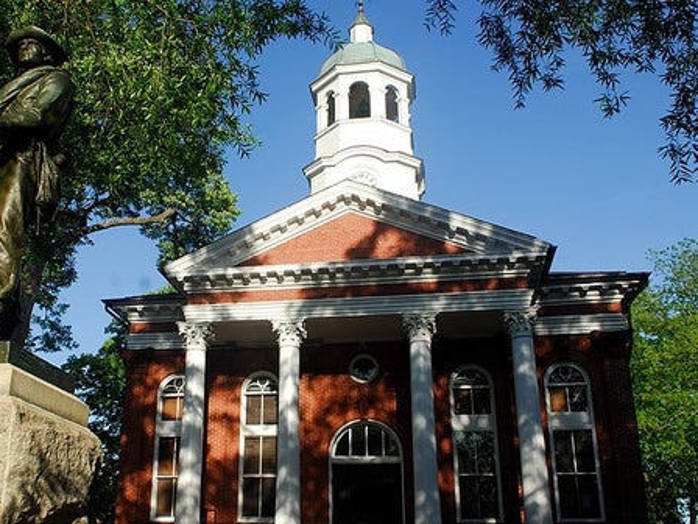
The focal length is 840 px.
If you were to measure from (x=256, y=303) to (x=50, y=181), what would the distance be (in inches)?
658

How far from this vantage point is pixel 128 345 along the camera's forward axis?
2395cm

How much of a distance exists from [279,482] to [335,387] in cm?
414

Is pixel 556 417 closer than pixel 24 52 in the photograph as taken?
No

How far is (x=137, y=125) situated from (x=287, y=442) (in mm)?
11678

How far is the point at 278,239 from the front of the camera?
22.9 m

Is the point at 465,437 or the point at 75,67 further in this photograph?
the point at 465,437

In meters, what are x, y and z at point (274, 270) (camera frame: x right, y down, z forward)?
(-1.91, 0.22, 21.53)

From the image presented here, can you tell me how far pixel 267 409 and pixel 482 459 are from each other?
584cm

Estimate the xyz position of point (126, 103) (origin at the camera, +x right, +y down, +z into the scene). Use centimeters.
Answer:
(-247, -177, 916)

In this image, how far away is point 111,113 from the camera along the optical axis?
31.2 feet

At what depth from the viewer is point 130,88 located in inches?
344

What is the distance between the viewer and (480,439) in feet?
72.8

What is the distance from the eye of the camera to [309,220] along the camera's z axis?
75.5 ft

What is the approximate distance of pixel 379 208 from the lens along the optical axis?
74.1ft

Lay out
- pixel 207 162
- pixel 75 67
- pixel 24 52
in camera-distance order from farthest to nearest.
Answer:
pixel 207 162 → pixel 75 67 → pixel 24 52

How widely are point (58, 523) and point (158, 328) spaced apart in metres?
19.7

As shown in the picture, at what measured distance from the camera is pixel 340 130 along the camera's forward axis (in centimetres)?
3169

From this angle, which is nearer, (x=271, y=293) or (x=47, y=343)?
(x=271, y=293)

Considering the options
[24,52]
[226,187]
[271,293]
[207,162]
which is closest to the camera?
[24,52]

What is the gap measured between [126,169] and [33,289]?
886 cm

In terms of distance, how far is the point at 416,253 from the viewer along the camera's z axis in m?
21.9

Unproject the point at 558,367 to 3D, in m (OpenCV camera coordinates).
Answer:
(5.45, 2.75, 22.56)
